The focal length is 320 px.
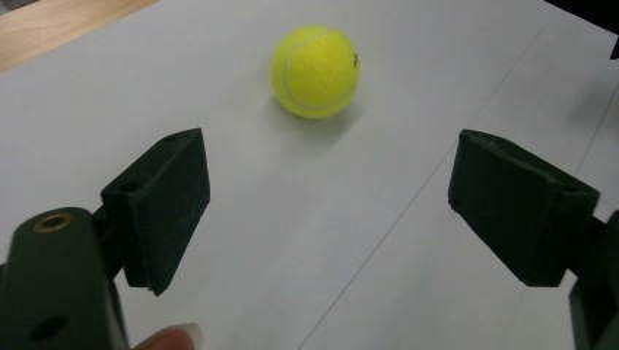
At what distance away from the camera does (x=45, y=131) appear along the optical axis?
0.728 ft

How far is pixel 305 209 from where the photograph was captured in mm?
216

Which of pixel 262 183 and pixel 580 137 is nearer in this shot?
pixel 262 183

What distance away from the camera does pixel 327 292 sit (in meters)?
0.192

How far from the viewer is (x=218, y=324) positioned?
0.175 meters

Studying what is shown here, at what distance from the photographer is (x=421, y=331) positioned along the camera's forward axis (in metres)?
0.188

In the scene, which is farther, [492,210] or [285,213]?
[285,213]

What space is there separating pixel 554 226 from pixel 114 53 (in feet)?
1.037

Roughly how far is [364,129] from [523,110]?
163 mm

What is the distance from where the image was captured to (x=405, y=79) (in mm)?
294

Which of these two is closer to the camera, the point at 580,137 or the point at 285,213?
the point at 285,213

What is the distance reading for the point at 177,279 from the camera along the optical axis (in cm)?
18.4

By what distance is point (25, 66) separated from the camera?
9.79 inches

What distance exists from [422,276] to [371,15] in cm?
27.0

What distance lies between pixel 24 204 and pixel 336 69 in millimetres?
215

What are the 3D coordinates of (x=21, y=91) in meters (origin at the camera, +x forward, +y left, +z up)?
(0.237, 0.217, 0.063)

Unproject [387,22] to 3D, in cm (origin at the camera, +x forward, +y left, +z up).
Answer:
(33.4, -8.3, 16.2)
